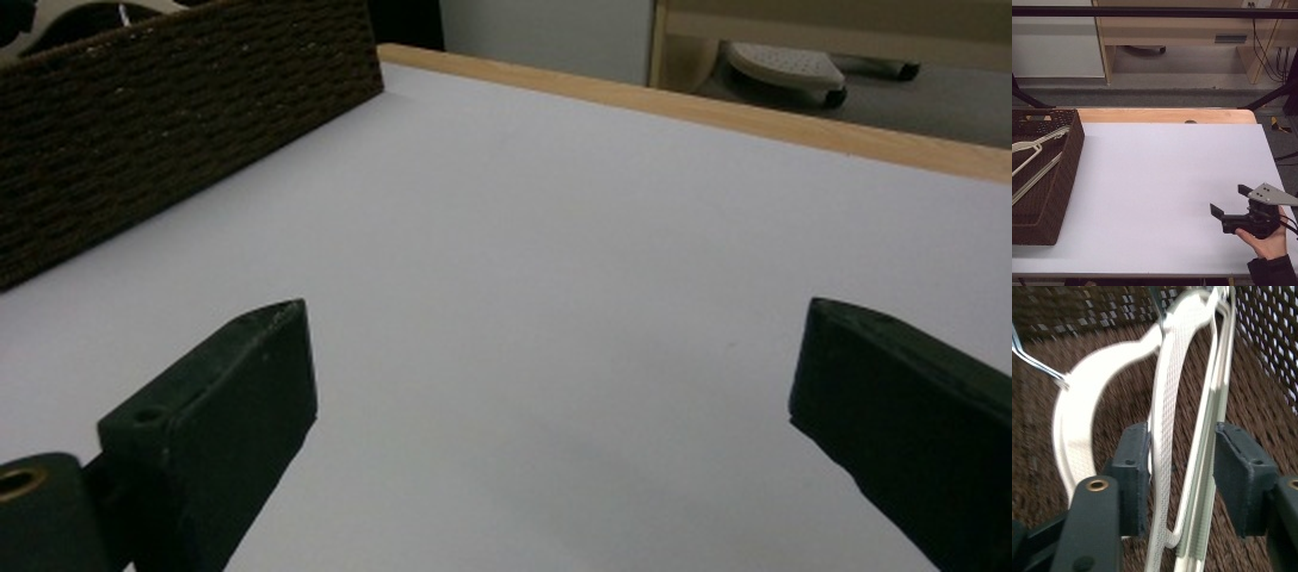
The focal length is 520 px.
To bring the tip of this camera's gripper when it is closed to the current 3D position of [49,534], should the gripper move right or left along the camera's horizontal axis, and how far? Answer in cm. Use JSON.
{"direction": "left", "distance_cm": 5.3}

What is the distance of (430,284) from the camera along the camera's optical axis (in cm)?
32.0

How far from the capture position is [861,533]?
0.195m

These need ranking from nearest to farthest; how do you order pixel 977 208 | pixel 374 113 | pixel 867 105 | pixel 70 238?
pixel 977 208 < pixel 70 238 < pixel 374 113 < pixel 867 105

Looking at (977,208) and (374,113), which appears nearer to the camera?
(977,208)

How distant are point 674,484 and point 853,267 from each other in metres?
0.180

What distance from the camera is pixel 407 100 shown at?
524mm

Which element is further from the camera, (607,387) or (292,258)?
(292,258)

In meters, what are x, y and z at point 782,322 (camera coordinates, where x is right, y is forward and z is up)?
(0.146, 0.273, -0.020)

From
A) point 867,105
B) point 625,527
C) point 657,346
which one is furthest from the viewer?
point 867,105

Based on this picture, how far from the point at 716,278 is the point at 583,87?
0.330 m

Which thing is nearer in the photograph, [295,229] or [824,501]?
[824,501]

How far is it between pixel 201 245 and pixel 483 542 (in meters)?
0.299

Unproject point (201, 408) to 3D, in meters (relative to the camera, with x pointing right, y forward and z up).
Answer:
(-0.036, 0.062, -0.015)

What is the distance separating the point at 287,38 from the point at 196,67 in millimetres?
83

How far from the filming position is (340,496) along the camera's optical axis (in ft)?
0.735

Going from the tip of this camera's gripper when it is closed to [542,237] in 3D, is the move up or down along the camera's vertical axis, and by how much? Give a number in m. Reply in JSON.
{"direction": "up", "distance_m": 0.039}

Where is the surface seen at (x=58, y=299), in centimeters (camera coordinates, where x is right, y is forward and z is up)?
(-29.6, 34.1, -0.9)

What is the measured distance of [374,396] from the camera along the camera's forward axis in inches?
10.30

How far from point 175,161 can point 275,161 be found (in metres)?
0.078

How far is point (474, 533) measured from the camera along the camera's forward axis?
8.21 inches

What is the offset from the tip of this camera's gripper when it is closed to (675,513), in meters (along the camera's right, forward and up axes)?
(0.060, 0.094, -0.085)

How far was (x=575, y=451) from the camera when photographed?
230 millimetres

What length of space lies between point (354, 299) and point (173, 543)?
0.861 feet

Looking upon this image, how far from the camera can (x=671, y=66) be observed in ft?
5.090

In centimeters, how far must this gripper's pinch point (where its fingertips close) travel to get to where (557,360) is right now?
16.0

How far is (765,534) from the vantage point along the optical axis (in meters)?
0.198
